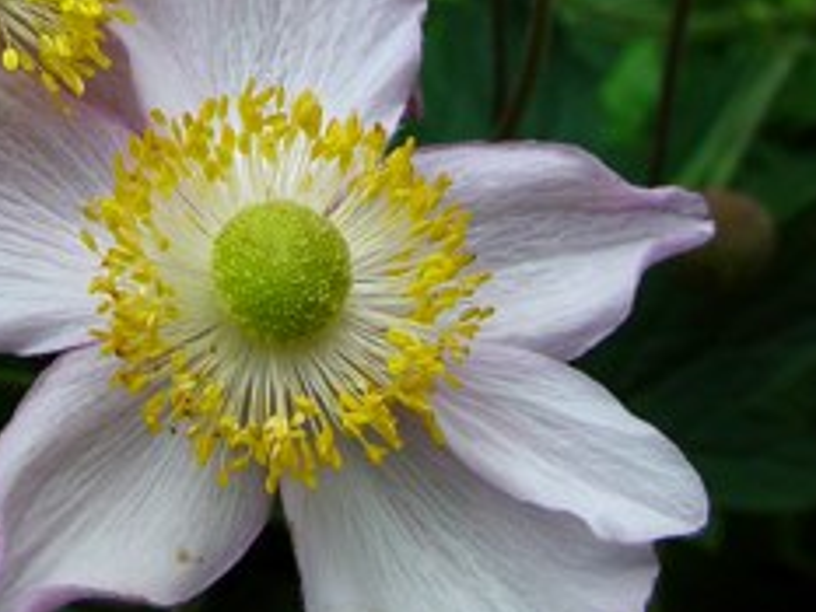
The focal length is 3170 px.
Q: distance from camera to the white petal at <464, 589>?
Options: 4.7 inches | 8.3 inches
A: 8.3 inches
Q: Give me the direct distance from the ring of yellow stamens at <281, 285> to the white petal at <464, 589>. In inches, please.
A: 0.9 inches
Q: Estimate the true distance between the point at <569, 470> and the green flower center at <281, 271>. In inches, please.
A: 0.9 inches
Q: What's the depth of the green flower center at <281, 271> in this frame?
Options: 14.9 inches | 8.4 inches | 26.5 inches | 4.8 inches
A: 8.4 inches
